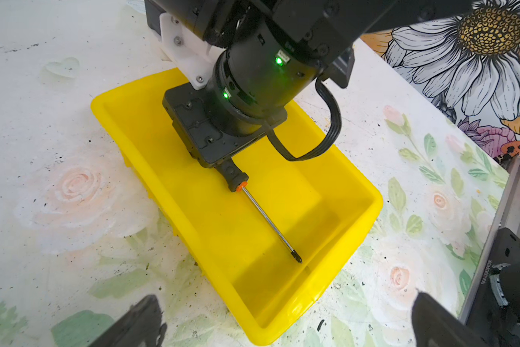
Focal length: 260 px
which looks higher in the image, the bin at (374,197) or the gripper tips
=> The bin at (374,197).
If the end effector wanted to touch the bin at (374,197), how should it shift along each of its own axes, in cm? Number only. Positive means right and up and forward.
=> [9.2, -6.0, 16.0]
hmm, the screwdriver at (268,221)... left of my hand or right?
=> left
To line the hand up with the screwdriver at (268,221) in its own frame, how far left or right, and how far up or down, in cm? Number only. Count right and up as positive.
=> [-2.1, -9.8]
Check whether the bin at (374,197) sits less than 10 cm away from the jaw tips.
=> No.
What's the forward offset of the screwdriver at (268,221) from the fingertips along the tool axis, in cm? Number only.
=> 17.3
